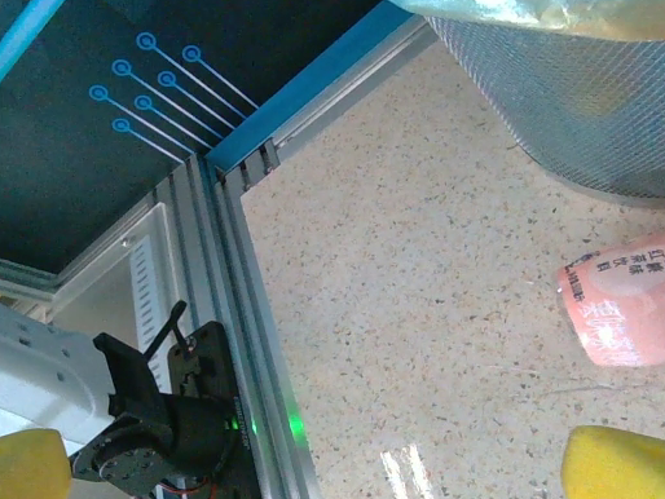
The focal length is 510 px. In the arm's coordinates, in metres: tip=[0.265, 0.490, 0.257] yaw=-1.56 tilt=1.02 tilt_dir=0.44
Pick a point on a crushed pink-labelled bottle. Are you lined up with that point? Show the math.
Crushed pink-labelled bottle: pixel (642, 297)
Going straight down, the gripper lands at: (563, 477)
Gap right in the image ~ 0.058 m
Gap up in the image ~ 0.071 m
Image right, in the arm's axes = (cos(yaw), sin(yaw)) = (cos(-1.56), sin(-1.56)) = (0.011, -1.000)
Image up, in the arm's axes = (-sin(yaw), cos(yaw)) = (1.000, 0.011)
Move = gap right * image right + gap up * image up = 0.058 * (0.011, -1.000) + 0.071 * (1.000, 0.011) = (0.072, -0.057) m
New position = tip + move = (0.265, 0.490) + (0.072, -0.057) = (0.337, 0.433) m
Length of the move = sqrt(0.072**2 + (-0.057)**2) = 0.092 m
Lined up (within 0.02 m)? 0.092 >= 0.02, so no
